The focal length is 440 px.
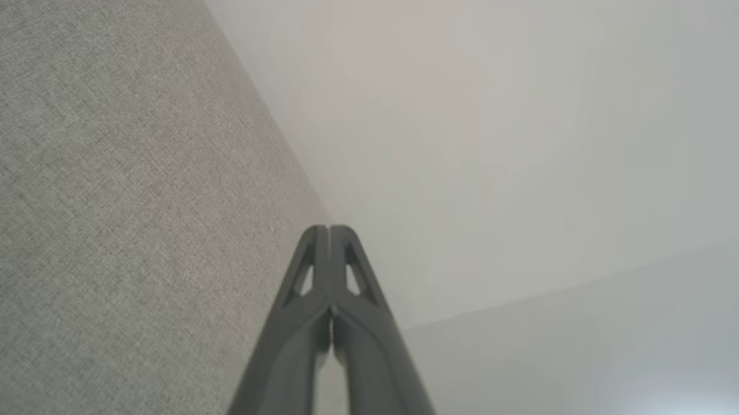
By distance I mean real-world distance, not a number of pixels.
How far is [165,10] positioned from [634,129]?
58.8 centimetres

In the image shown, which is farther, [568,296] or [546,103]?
[568,296]

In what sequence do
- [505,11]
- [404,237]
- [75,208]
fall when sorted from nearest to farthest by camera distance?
[75,208]
[505,11]
[404,237]

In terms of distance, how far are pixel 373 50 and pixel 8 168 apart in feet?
1.53

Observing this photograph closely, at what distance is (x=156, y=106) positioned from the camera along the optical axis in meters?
0.25

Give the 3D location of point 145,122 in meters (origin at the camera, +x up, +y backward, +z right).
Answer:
(0.049, -0.236, -0.129)

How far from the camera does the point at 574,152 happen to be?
0.63 meters

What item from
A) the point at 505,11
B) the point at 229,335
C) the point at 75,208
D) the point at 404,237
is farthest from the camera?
the point at 404,237

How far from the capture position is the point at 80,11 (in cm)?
21.4

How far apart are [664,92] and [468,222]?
32.0cm

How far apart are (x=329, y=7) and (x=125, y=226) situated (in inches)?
16.55

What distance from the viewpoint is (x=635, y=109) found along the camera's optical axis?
1.890 feet

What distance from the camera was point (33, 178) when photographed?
16.5 cm

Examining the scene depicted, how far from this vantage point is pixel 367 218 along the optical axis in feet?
2.39

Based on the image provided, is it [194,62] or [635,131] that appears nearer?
[194,62]

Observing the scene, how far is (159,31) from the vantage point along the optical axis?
0.28 m

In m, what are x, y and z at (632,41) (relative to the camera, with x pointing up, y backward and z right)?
(0.199, -0.520, 0.316)

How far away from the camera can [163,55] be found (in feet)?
0.90

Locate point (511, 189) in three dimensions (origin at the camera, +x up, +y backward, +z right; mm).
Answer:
(29, -676, 215)

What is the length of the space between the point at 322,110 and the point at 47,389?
505 millimetres

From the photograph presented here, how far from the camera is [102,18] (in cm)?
22.9

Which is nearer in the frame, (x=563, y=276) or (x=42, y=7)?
(x=42, y=7)

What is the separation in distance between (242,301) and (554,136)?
0.51m
